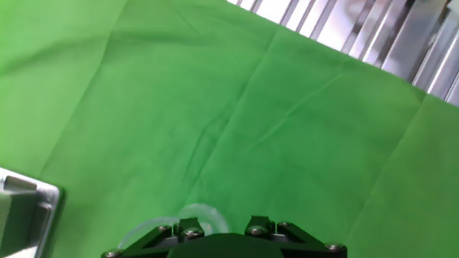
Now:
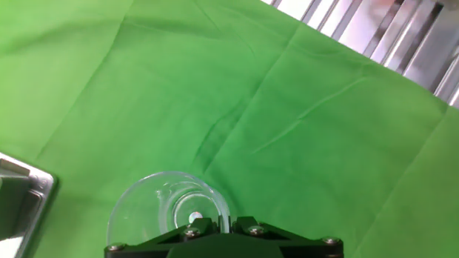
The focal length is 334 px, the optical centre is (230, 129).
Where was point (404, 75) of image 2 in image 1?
[382, 68]
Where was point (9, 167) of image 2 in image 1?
[17, 183]
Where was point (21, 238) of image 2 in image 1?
[35, 247]
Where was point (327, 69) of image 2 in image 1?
[308, 67]
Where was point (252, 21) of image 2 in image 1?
[233, 27]
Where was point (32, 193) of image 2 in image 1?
[41, 206]
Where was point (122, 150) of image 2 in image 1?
[121, 158]
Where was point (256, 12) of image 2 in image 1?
[237, 18]
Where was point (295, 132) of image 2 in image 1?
[282, 130]
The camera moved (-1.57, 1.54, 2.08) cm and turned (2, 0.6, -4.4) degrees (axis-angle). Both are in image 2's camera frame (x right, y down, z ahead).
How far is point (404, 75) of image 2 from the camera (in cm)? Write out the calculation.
In image 1: (382, 68)
Lens distortion: small
Corrected for the turn = (382, 68) rotated by (-2, -0.6, 4.4) degrees = (381, 92)
Shift in x = 381 - 404 = -23 px
Pixels from centre = 381 - 230 = 151 px
Depth = (focal length · move right - pixels from centre · move ahead) / shift = (334 · (-1.57) - 151 · 2.08) / (-23) = (-524.38 - 314.08) / (-23) = -838.46 / (-23) = 36.5 cm
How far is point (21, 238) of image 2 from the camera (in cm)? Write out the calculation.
In image 1: (35, 247)
Lens distortion: small
Corrected for the turn = (35, 247) rotated by (-2, -0.6, 4.4) degrees = (19, 245)
Shift in y = 245 - 238 = 7 px, too small to triangulate
Depth by eye ≈ 37.9 cm
